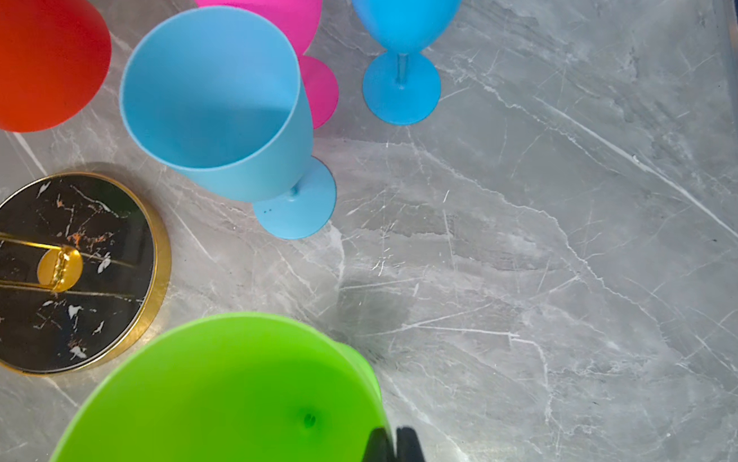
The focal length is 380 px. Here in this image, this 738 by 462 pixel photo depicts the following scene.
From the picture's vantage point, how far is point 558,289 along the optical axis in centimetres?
31.9

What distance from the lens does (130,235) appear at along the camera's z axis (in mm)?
327

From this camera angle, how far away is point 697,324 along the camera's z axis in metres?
0.31

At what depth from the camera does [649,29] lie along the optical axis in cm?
36.3

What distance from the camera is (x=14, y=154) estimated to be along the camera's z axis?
14.55 inches

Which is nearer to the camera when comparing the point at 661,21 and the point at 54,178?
the point at 54,178

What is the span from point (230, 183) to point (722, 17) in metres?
0.50

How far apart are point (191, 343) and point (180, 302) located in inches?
9.81

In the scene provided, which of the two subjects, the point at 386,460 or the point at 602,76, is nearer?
the point at 386,460

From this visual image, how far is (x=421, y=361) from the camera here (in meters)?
0.32

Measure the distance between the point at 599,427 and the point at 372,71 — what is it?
35.4 cm

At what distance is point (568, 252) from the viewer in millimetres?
325

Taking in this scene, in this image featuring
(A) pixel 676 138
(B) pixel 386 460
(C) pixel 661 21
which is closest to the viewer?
(B) pixel 386 460

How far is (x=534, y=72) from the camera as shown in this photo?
1.180 feet

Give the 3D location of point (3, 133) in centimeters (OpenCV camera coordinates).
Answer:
(-33.7, -8.5, 37.4)

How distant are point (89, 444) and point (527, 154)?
348 millimetres

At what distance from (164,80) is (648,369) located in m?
0.40

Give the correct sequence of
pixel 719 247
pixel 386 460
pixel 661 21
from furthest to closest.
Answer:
pixel 661 21, pixel 719 247, pixel 386 460

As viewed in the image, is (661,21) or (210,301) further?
(661,21)

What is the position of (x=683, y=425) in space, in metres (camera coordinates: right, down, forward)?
(0.258, 0.149, 0.293)

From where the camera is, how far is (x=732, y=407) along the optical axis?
0.964ft

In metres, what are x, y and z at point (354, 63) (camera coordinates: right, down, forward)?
(-0.012, -0.152, 0.370)

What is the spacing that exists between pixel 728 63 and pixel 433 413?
1.406ft
